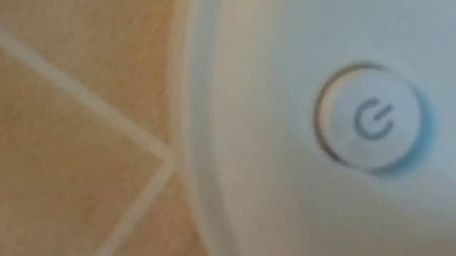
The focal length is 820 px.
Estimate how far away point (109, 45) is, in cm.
14.4
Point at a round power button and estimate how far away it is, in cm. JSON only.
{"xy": [369, 115], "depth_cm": 12.2}
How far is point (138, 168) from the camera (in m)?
0.149
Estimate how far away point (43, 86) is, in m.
0.143
